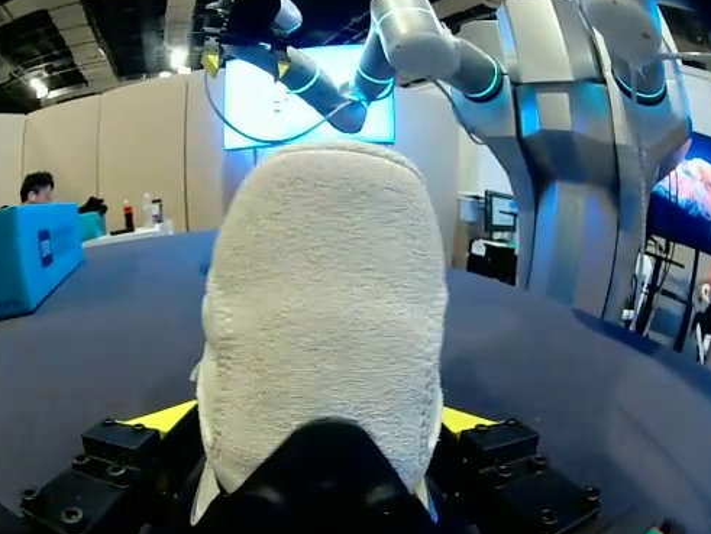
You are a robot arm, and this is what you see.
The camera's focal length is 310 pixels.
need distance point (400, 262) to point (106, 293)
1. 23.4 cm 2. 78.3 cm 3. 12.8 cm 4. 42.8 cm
4. 42.8 cm
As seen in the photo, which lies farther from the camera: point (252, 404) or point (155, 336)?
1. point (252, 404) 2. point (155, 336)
2. point (155, 336)
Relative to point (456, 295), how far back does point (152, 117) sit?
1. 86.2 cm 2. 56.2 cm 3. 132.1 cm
3. 132.1 cm
